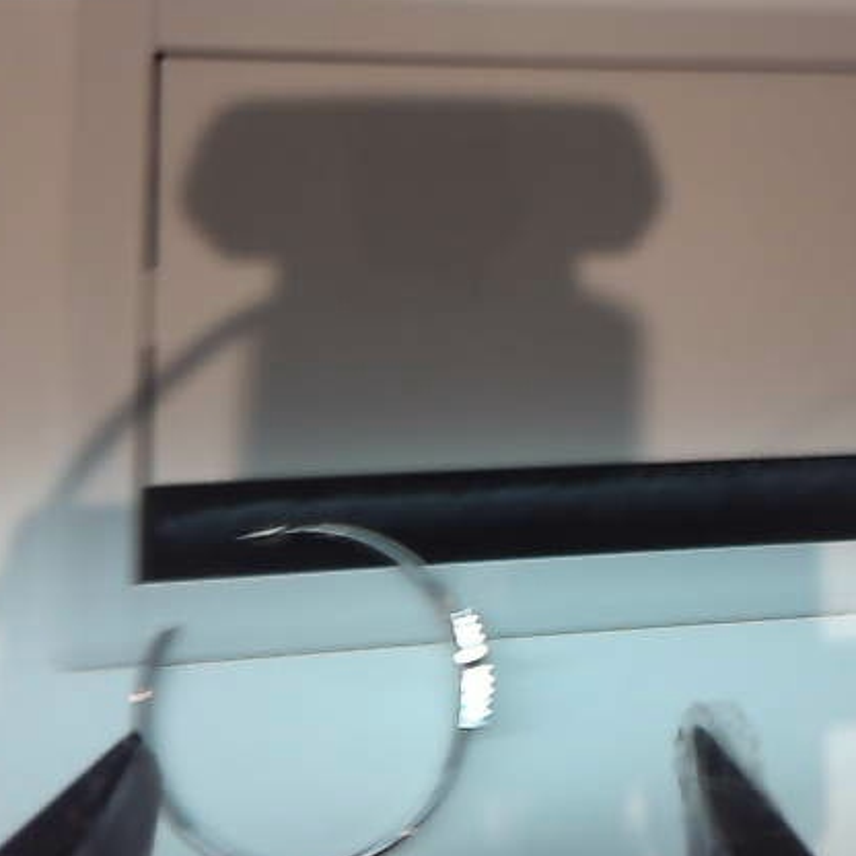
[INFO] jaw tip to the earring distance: 73mm.
